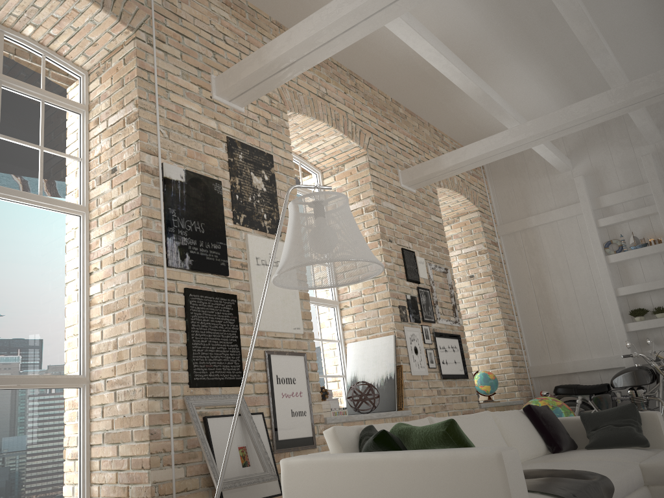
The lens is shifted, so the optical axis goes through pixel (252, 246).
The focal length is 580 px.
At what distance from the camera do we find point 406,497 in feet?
7.58

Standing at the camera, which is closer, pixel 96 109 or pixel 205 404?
pixel 205 404

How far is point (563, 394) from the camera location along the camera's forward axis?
26.0 ft

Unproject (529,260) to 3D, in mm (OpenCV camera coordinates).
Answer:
(4301, 222, 8973)

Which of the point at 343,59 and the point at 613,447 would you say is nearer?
the point at 613,447

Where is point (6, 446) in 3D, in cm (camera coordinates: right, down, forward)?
(-151, 123, 355)

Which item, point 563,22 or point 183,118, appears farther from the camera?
point 563,22

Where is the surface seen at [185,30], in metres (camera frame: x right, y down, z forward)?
(-0.55, -1.79, 4.80)

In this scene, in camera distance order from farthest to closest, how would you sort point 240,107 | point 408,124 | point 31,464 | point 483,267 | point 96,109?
1. point 483,267
2. point 408,124
3. point 240,107
4. point 96,109
5. point 31,464

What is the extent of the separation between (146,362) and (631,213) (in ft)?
24.5

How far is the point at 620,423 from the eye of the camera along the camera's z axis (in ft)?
14.1

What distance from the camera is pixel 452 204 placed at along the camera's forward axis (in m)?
8.85

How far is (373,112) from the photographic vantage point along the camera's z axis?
23.2ft

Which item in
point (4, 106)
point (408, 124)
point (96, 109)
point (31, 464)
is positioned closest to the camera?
point (31, 464)

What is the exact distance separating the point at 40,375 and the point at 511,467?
9.48 feet

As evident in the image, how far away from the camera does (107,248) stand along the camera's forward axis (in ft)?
13.6

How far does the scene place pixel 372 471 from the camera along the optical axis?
95.7 inches

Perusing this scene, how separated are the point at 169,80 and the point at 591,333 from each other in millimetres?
7099

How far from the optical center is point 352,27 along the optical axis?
4.17 metres

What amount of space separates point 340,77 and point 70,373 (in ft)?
14.8

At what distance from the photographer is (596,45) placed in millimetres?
5688

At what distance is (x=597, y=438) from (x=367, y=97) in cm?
443

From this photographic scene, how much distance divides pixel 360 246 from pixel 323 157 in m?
4.75
